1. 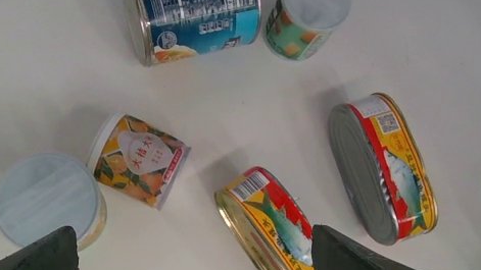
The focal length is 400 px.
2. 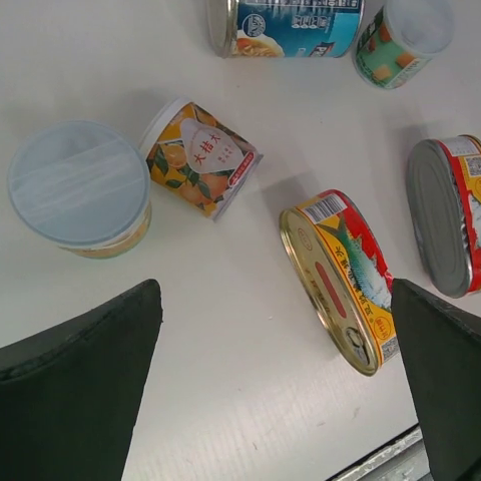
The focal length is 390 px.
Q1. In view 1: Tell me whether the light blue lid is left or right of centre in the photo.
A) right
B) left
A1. B

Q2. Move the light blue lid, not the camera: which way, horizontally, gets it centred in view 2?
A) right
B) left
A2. A

